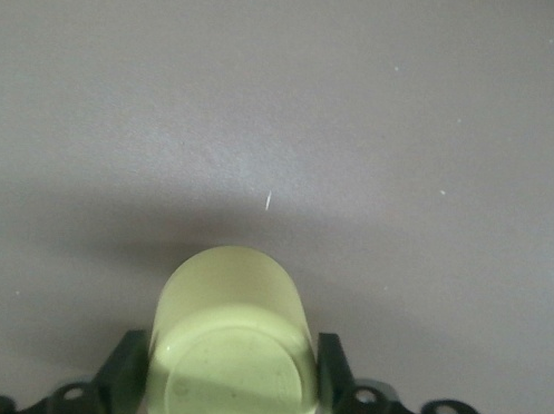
Please report the distance between the lens and the yellow cup seen at (x=230, y=364).
A. 1.4 inches B. 10.5 inches C. 2.7 inches D. 5.3 inches
D
Taking point (x=28, y=302) as the closer one, how much farther is point (x=538, y=375)?
A. 0.7 inches B. 1.4 inches
B
Say the depth of point (x=20, y=183).
A. 8.1 inches B. 3.4 inches C. 5.2 inches D. 12.4 inches
A
